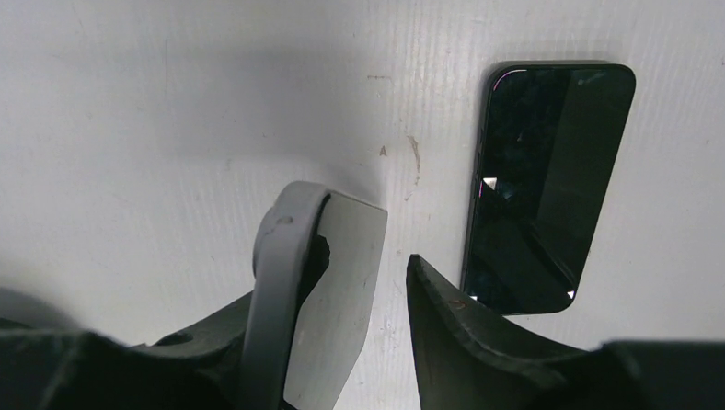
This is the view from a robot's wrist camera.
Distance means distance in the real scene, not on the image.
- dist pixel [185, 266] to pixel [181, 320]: 0.038 metres
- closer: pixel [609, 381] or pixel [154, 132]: pixel [609, 381]
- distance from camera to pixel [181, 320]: 0.231 metres
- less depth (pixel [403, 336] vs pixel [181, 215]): pixel [181, 215]
